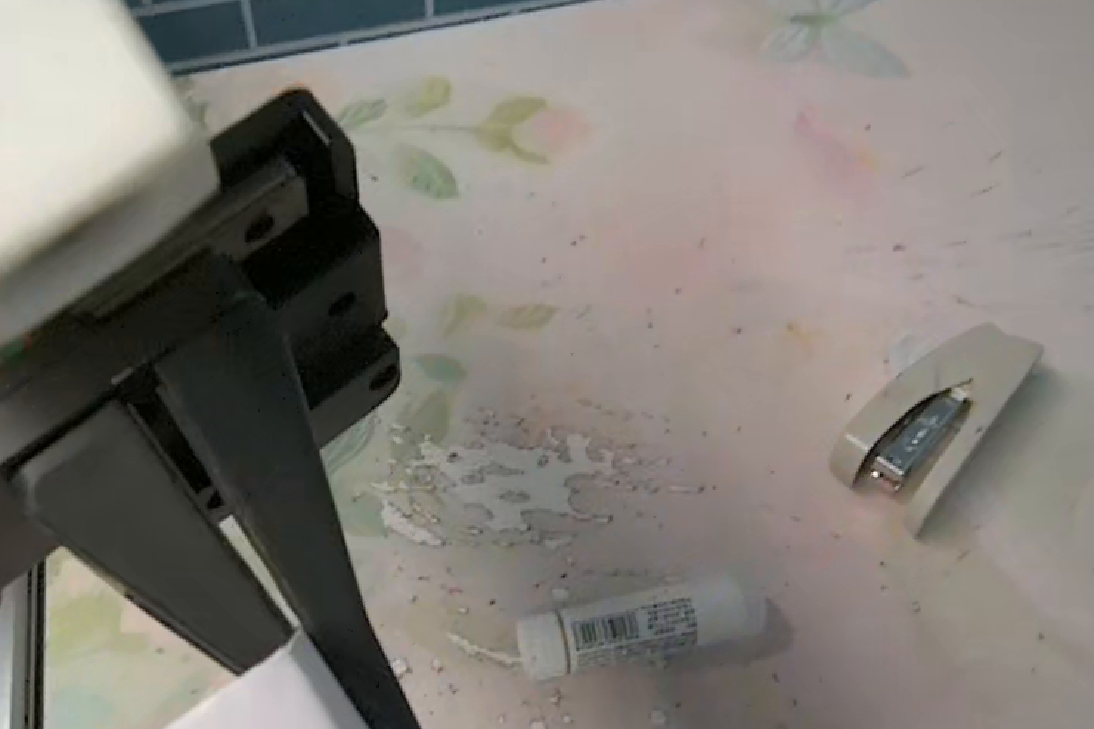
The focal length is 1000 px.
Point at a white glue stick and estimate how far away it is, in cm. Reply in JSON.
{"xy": [659, 622], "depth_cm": 39.7}
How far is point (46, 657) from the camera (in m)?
0.43
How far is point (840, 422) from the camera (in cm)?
47.0
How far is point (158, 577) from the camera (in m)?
0.15
